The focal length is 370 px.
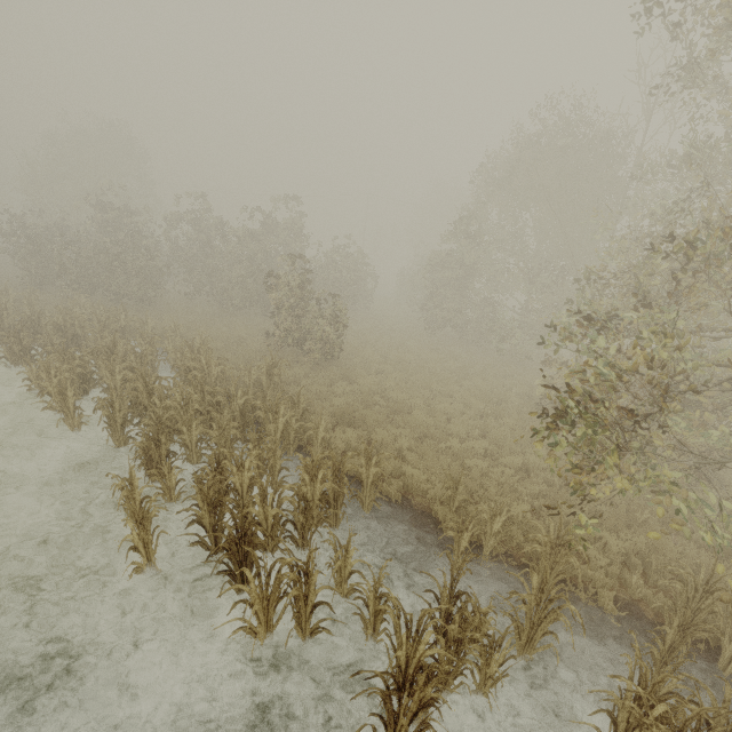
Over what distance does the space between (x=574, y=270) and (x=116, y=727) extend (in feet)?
60.9

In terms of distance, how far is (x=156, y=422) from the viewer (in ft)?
28.5

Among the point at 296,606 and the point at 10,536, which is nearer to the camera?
the point at 296,606

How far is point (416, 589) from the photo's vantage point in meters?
6.29

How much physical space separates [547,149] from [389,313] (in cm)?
1554

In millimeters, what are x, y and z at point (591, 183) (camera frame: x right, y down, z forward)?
(9793, -7909, 15867)

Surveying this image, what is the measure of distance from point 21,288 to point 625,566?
105 ft

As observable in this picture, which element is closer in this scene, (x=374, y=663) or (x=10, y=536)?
(x=374, y=663)

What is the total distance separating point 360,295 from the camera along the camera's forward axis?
94.2 feet

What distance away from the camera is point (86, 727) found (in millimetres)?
4309

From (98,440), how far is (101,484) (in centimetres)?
205

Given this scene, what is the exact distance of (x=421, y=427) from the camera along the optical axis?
35.6ft

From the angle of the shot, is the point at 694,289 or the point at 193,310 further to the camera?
the point at 193,310

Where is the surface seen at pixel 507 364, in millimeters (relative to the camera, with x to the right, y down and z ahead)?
(7031, -85, 18219)

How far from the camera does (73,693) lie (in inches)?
182

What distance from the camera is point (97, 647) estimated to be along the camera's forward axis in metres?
5.15

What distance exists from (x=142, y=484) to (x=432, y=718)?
23.7 ft

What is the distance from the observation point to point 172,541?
22.6ft

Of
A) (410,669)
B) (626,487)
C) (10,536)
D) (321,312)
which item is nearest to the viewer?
(410,669)

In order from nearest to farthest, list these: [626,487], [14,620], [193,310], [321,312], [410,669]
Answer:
1. [410,669]
2. [626,487]
3. [14,620]
4. [321,312]
5. [193,310]

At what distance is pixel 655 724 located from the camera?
11.9 ft

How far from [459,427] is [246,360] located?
29.2 ft

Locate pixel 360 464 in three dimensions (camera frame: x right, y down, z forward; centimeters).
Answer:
(-13, 243, 900)
